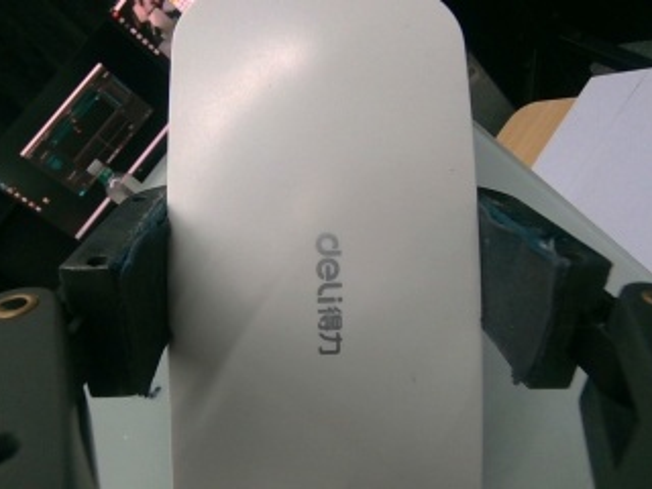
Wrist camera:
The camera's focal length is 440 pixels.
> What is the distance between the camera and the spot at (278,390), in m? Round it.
The spot at (278,390) sits about 0.09 metres away.
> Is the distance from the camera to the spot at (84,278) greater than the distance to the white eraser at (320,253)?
no
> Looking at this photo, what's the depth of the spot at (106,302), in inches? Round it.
It's roughly 3 inches from the lens.
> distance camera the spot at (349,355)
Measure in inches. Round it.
3 inches.
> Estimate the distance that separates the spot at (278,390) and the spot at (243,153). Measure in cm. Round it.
Somewhere around 5 centimetres.
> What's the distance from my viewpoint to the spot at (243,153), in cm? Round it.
About 9 centimetres from the camera.
